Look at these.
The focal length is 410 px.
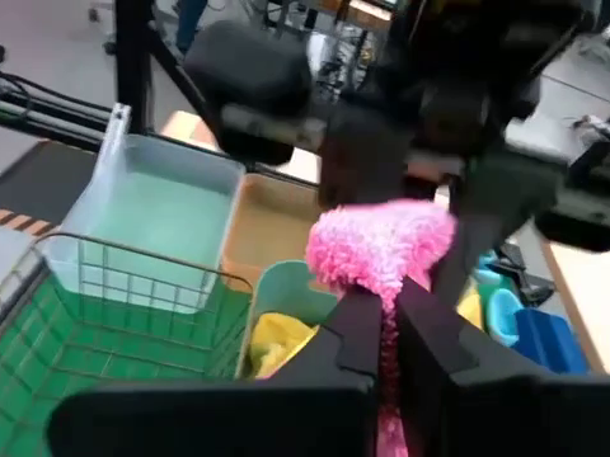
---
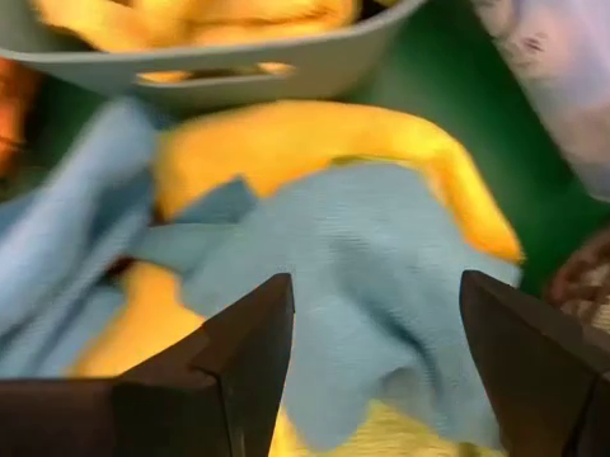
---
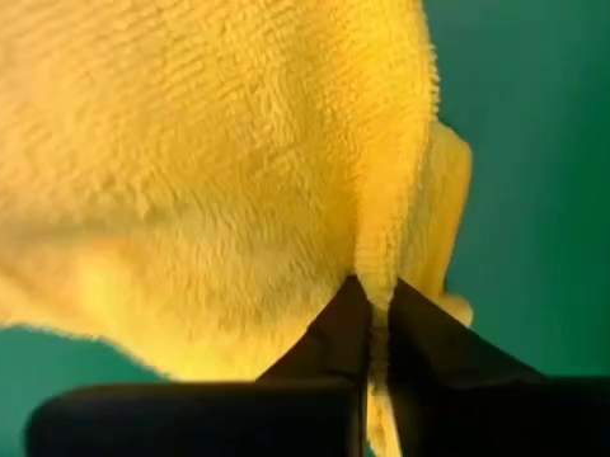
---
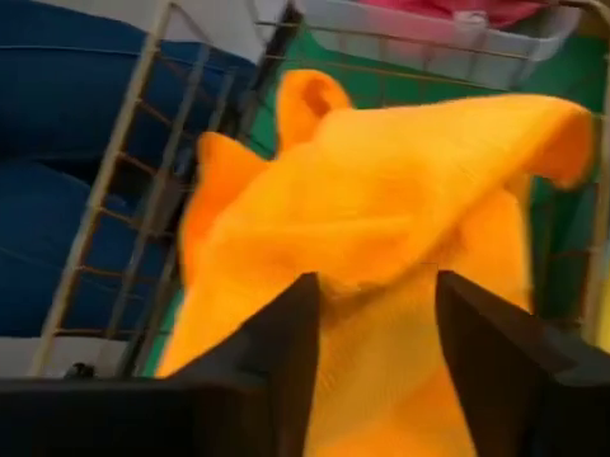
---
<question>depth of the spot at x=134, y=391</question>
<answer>35 millimeters or so.</answer>
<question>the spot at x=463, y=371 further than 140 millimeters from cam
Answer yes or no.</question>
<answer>No</answer>
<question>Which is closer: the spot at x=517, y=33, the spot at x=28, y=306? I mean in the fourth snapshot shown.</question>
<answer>That's the spot at x=517, y=33.</answer>
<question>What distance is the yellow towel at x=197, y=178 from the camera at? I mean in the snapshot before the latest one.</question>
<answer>Its depth is about 109 millimeters.</answer>
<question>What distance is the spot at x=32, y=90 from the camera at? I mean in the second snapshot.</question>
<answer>I'd say 255 millimeters.</answer>
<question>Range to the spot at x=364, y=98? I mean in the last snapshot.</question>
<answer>Estimated at 324 millimeters.</answer>
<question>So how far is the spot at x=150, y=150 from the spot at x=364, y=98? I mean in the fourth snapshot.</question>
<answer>Approximately 273 millimeters.</answer>
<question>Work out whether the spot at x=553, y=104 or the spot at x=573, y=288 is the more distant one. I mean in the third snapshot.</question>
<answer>The spot at x=573, y=288 is further away.</answer>
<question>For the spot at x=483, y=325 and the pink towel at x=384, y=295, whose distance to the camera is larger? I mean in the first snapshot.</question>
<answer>I'd go with the spot at x=483, y=325.</answer>
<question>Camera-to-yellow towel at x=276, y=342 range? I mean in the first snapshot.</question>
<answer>510 millimeters, roughly.</answer>
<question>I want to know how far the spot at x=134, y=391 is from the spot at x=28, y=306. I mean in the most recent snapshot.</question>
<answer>Straight line: 494 millimeters.</answer>
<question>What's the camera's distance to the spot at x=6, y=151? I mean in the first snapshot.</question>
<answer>1702 millimeters, roughly.</answer>
